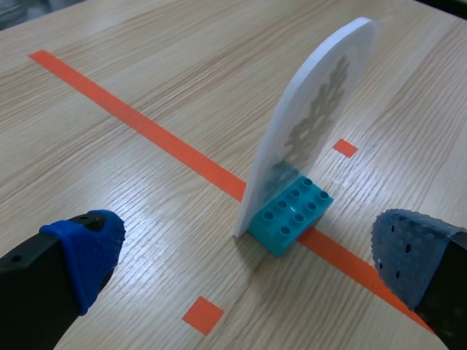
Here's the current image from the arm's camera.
**On a centred gripper, which side is a bumper pad against the white leaf card at pixel <313, 128> least needed, left or right?
1. left 2. right**
1. left

**Should a centred tool travel away from or towards the right side of the frame to grab the white leaf card at pixel <313, 128>?
1. towards 2. away from**
1. towards

**Ranked by vertical place in the image, with rank 1 nearest the top edge, which of the small tape square at pixel <203, 314> or the white leaf card at pixel <313, 128> has the higher-numbered rank?
1. the small tape square 2. the white leaf card**
1. the small tape square

